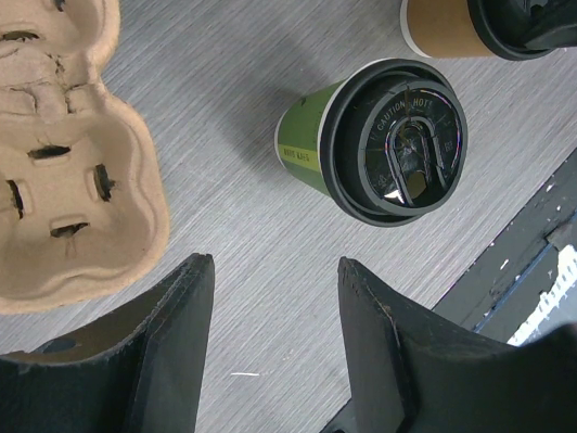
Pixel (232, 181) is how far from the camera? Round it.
31 cm.

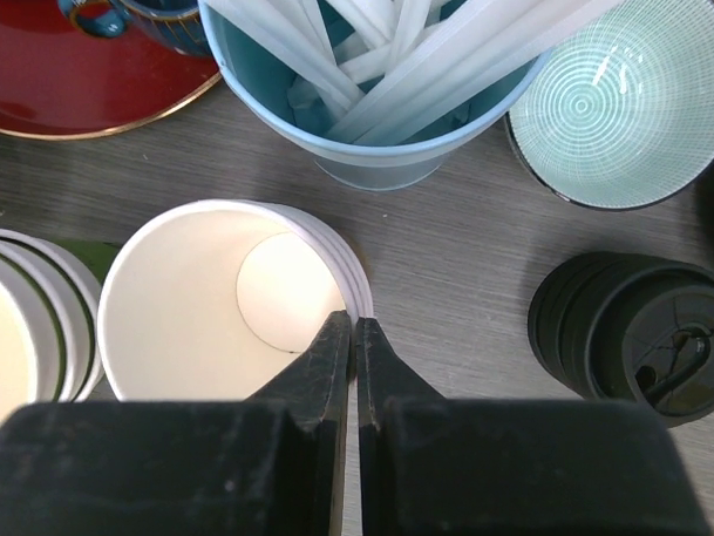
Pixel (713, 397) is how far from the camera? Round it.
22 cm.

